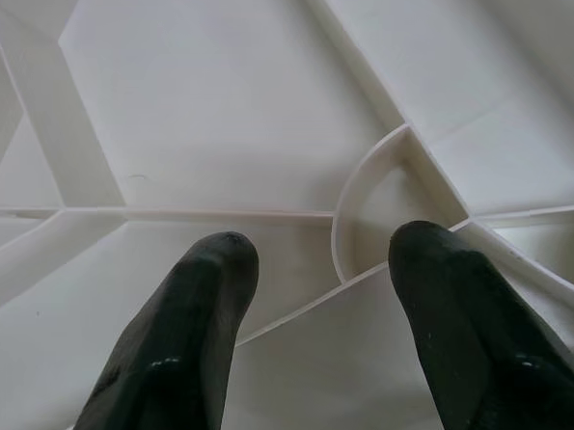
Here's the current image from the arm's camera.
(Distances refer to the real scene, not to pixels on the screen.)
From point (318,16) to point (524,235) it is 0.097 m.
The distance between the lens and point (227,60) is 0.149 m.
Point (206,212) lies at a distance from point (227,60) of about 0.060 m.
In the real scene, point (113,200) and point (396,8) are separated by 0.122 m, point to point.
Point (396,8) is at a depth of 0.134 m.
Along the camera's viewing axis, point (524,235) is 0.110 m out.
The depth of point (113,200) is 0.147 m.
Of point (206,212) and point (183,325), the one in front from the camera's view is point (183,325).
